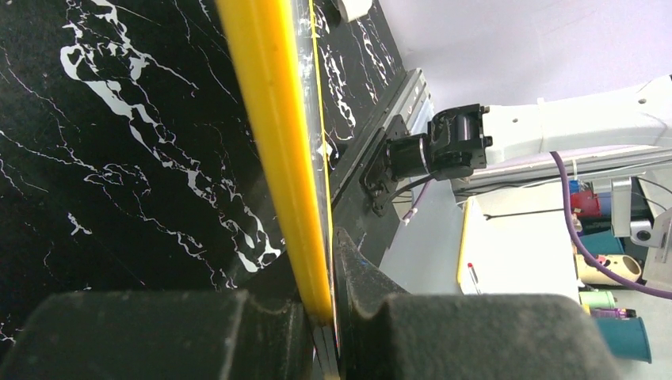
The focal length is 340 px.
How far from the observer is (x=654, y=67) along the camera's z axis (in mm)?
578

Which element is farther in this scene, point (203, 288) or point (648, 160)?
point (648, 160)

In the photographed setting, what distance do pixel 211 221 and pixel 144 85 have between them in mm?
108

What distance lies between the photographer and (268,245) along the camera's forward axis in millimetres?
312

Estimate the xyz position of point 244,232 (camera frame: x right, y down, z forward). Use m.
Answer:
(-0.073, 0.033, 0.292)

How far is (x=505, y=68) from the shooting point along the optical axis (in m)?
0.661

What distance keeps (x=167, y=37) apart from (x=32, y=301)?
194 millimetres

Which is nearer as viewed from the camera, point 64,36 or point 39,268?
point 39,268

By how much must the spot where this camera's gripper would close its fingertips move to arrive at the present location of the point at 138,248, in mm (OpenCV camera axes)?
(-121, 18, 69)

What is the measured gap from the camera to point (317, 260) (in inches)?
2.67

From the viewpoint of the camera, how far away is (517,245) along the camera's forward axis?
2.818 metres

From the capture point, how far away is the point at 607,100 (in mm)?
383

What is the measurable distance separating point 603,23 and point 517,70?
14.0cm

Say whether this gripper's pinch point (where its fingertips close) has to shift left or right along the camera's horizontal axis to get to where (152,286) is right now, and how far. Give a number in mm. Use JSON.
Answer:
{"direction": "left", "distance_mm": 114}

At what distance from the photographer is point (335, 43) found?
461 mm

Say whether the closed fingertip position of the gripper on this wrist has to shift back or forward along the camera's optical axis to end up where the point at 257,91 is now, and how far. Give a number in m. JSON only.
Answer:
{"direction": "back", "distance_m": 0.105}

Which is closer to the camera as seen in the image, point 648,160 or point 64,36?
point 64,36

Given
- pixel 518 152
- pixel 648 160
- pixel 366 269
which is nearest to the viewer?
pixel 366 269

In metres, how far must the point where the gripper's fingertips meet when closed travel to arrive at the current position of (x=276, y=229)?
0.182

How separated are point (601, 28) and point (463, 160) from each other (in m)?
0.387

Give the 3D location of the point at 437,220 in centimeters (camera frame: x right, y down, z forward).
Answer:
(22.1, 5.6, 70.0)

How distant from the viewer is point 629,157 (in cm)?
64.1

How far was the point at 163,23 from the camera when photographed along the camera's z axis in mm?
255

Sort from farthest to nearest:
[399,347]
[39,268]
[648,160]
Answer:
[648,160], [39,268], [399,347]

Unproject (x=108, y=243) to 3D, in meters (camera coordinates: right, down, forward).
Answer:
(-0.134, 0.030, 0.205)

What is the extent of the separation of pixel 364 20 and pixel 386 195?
28.2cm

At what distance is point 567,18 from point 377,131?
38.9 centimetres
